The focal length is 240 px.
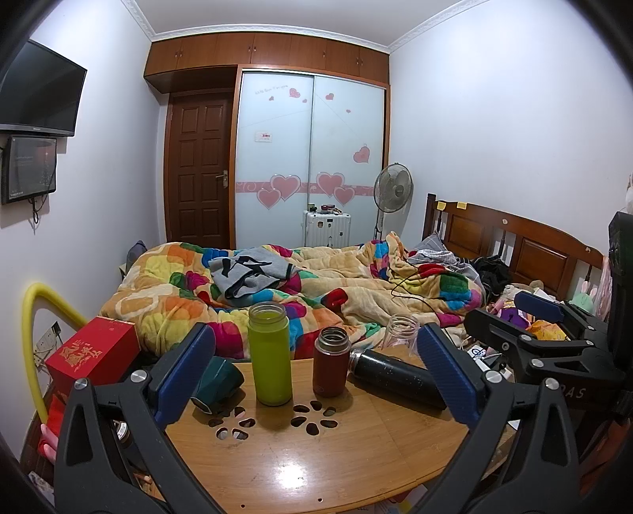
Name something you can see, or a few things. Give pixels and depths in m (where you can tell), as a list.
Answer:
- lime-green bottle (270, 354): 0.329 m
- shorter red-brown flask (331, 361): 0.358 m
- round wooden worktop (316, 466)
- yellow tube (27, 315)
- dark green cup (219, 382): 0.328 m
- red box (93, 355)

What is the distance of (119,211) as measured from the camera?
1557 millimetres

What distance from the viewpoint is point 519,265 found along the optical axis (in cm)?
100.2

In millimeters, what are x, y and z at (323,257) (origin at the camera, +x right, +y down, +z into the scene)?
(34, 10, 1364)

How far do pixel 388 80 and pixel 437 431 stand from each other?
9.606ft

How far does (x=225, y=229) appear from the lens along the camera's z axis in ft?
9.241

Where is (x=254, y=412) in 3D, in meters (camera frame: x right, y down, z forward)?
(-0.104, 0.265, 0.338)

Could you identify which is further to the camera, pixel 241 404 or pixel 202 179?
pixel 202 179

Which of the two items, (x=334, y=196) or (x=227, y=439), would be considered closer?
(x=227, y=439)

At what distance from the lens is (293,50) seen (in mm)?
1781

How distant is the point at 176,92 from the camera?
6.863 feet

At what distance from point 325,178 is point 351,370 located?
213.3 centimetres

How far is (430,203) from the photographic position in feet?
5.711

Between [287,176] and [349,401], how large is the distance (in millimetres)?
2149

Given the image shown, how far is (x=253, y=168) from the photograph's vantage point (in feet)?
7.023

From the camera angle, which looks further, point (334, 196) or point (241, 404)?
point (334, 196)

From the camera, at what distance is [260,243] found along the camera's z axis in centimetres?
237.9

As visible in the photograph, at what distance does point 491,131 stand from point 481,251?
0.785 metres
